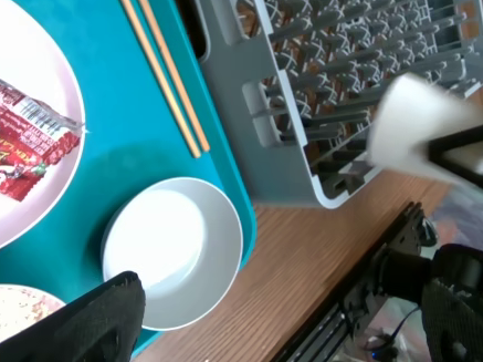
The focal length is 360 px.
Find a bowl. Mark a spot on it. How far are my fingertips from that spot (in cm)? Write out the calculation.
Where the fingertips would meet: at (281, 290), depth ≈ 9.5 cm
Bowl: at (171, 240), depth ≈ 32.7 cm
Ahead = object depth - fingertip depth = 32.7 - 9.5 = 23.2 cm
Right of the fingertips ≈ -10.2 cm
Down from the fingertips ≈ 3.6 cm
Straight-line distance = sqrt(ahead^2 + right^2 + down^2) = sqrt(23.2^2 + (-10.2)^2 + 3.6^2) = 25.6 cm
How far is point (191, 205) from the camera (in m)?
0.341
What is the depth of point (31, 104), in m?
0.241
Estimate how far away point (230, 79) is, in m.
0.330
